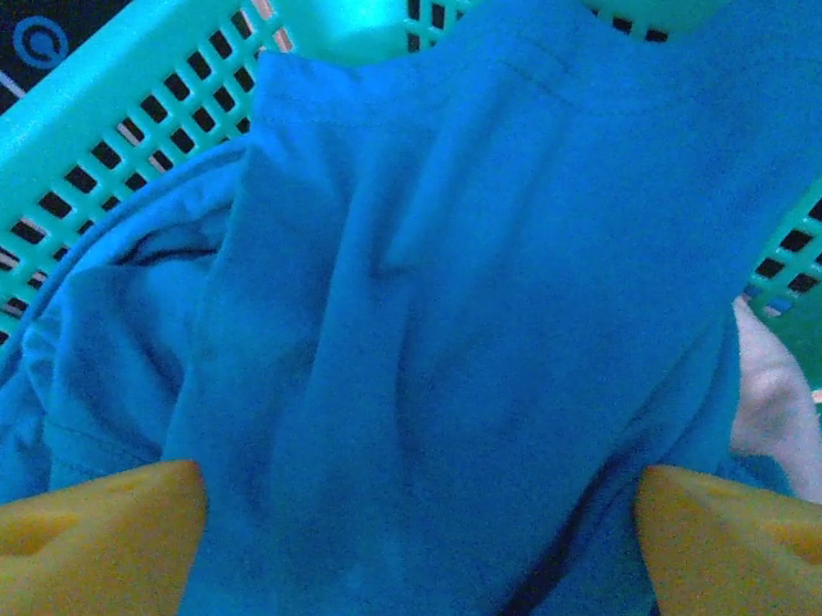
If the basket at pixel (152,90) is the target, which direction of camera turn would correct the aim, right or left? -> left
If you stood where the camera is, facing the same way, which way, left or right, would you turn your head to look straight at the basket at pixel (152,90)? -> left
